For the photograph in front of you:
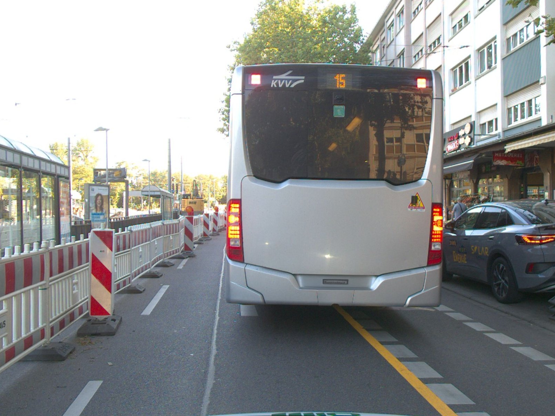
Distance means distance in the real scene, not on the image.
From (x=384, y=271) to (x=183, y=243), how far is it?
12.0m

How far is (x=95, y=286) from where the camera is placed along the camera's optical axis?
273 inches

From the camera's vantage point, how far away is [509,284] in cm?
888

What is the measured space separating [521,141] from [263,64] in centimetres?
1331

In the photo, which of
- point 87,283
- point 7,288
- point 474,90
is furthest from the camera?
point 474,90

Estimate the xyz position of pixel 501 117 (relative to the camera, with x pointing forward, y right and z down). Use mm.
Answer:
(22839, 9191, -3546)

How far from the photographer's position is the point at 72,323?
21.9 feet

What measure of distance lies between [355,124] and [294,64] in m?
0.93

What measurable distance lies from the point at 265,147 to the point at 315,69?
101cm

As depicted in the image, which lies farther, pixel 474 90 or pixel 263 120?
pixel 474 90

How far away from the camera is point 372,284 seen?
6323 mm

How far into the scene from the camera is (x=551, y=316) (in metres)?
7.88

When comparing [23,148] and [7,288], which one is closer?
[7,288]

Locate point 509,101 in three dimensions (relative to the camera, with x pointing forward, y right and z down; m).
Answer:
(22.53, 9.42, -4.14)

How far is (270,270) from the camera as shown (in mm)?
6271

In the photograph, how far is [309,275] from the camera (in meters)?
6.29

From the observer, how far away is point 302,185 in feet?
20.5

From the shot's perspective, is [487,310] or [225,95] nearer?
[487,310]

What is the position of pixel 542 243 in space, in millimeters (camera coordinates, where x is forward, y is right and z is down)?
(8374, 3992, 503)

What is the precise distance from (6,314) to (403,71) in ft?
15.3

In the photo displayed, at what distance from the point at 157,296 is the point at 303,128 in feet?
14.8

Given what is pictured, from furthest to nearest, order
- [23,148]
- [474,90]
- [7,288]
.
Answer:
1. [474,90]
2. [23,148]
3. [7,288]

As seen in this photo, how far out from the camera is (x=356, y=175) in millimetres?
6278
